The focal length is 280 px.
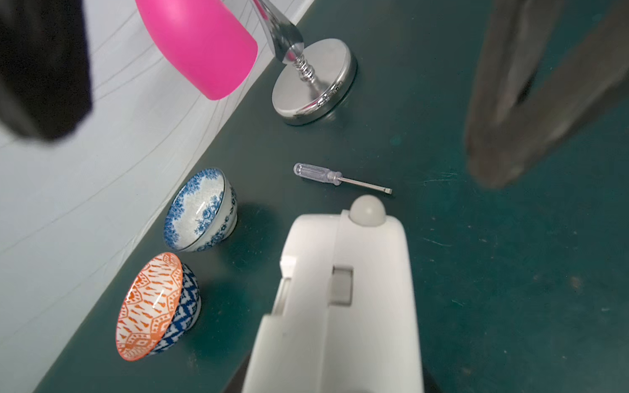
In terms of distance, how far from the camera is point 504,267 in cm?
20.3

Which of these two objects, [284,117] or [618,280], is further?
[284,117]

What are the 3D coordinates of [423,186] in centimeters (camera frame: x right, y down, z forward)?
(10.8, -0.9, 27.2)

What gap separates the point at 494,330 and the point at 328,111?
1.025 feet

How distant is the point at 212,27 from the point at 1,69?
0.244 meters

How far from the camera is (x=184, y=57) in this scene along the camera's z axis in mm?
278

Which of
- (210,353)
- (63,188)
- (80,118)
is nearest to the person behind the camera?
(80,118)

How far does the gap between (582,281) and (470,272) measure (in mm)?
68

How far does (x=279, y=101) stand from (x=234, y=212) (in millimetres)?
176

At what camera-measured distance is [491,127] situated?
7.1 cm

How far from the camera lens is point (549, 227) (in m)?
0.198

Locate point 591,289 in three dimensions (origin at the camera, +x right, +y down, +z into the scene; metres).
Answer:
(0.182, 0.057, 0.171)

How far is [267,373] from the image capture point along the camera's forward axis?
0.063 m

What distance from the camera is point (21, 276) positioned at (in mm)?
464

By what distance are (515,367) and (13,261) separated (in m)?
0.648

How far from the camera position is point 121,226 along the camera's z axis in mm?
546

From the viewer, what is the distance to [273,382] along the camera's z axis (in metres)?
0.062

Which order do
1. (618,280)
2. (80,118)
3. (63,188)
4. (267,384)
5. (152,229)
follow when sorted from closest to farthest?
1. (267,384)
2. (80,118)
3. (618,280)
4. (63,188)
5. (152,229)

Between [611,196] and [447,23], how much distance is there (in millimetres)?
271

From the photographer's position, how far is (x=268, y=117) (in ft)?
1.593

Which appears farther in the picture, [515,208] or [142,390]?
[142,390]

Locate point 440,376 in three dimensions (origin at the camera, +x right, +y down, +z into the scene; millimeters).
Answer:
(93, 124, 196)

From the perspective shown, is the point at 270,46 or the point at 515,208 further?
the point at 270,46
